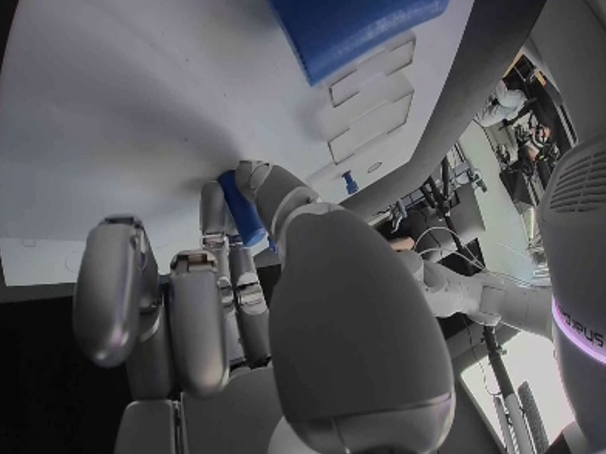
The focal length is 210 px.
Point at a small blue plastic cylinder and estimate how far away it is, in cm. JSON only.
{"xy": [245, 213], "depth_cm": 11.7}
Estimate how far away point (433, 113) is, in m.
0.21
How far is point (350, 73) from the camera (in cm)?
9.1
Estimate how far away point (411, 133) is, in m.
0.21
